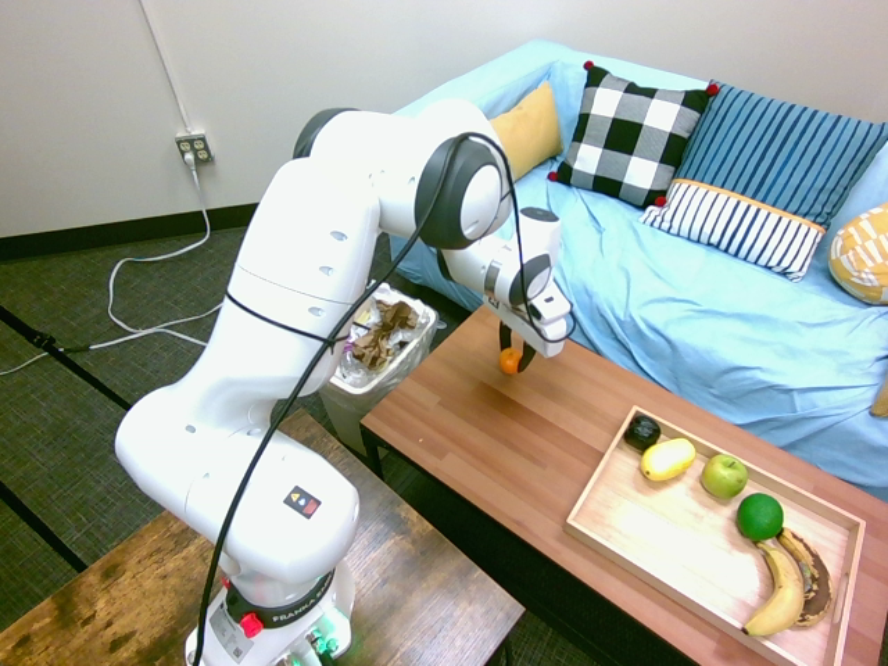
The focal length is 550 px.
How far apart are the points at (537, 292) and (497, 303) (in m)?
0.195
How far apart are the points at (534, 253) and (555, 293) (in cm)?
13.7
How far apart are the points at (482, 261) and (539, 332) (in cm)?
20.3
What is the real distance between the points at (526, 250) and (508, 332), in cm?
26.9
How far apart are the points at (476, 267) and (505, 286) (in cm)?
5.9
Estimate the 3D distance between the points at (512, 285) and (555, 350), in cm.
20.2
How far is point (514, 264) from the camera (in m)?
0.860
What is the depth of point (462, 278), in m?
0.910
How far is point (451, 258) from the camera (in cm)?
89.3
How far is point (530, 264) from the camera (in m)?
0.861
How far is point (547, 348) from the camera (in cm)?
99.1
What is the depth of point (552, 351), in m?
1.000
